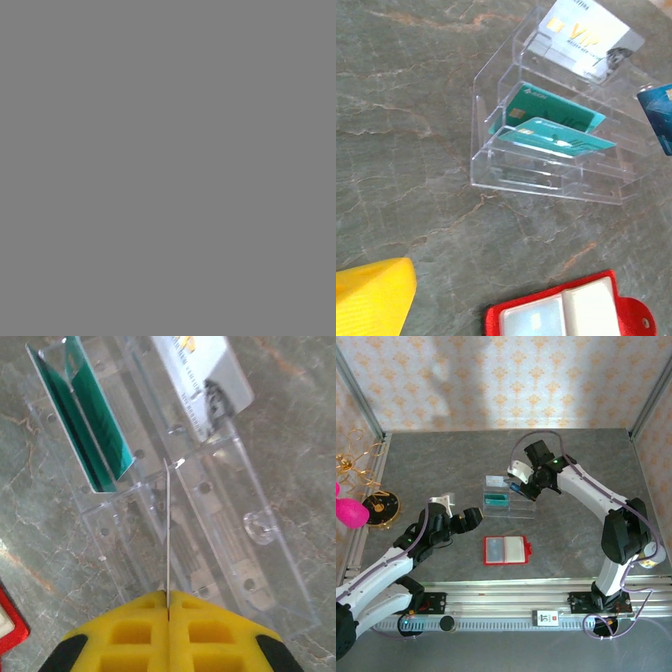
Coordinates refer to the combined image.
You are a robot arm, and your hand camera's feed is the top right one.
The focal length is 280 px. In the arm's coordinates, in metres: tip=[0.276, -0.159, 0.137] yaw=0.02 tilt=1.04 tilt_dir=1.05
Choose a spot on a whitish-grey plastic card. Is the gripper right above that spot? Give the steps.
Whitish-grey plastic card: at (586, 34)
Where the gripper would land: (426, 274)
Offset right in the picture ≈ 0.060 m
Offset up in the picture ≈ 0.169 m
Picture right, in the arm's axes = (cos(yaw), sin(yaw)) = (cos(0.02), sin(0.02)) = (1.000, 0.020)
Picture up, in the arm's axes = (-sin(yaw), cos(yaw)) = (-0.020, 1.000)
Move = offset right × picture right + offset up × picture up = 0.060 × (1.000, 0.020) + 0.169 × (-0.020, 1.000) = (0.057, 0.170) m
Goal = tip + move = (0.276, -0.159) + (0.057, 0.170) = (0.333, 0.011) m
Length of the move = √(0.057² + 0.170²) = 0.179 m
Lined up (within 0.02 m)? 0.179 ≥ 0.02, so no
